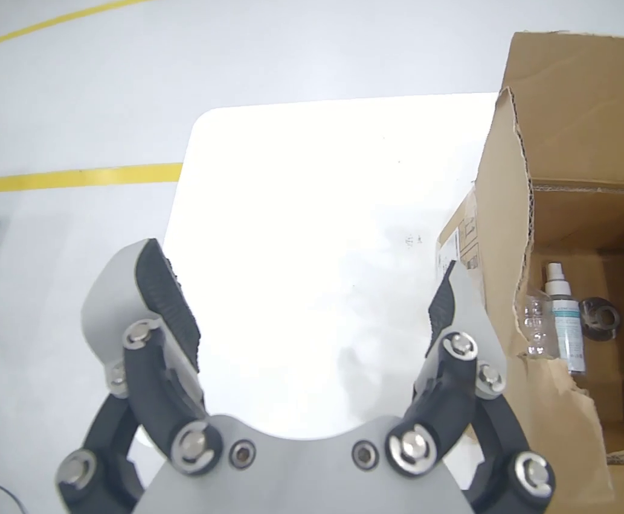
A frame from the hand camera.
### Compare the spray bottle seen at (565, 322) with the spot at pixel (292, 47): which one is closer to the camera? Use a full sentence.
In the depth comparison of the spray bottle seen at (565, 322) and the spot at pixel (292, 47), the closer one is the spray bottle seen at (565, 322).

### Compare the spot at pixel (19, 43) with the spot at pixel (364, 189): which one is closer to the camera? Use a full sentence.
In the depth comparison of the spot at pixel (19, 43) and the spot at pixel (364, 189), the closer one is the spot at pixel (364, 189).

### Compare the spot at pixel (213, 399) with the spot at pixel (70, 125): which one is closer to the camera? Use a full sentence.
In the depth comparison of the spot at pixel (213, 399) and the spot at pixel (70, 125), the closer one is the spot at pixel (213, 399).

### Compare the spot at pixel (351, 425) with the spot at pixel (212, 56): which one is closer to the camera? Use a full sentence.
In the depth comparison of the spot at pixel (351, 425) and the spot at pixel (212, 56), the closer one is the spot at pixel (351, 425).

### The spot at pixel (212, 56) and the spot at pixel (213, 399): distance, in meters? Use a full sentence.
A string stretched from the spot at pixel (212, 56) to the spot at pixel (213, 399) would measure 1.730 m.

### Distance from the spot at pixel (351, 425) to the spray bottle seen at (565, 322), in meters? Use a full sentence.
The segment joining the spray bottle seen at (565, 322) and the spot at pixel (351, 425) has a length of 0.289 m.

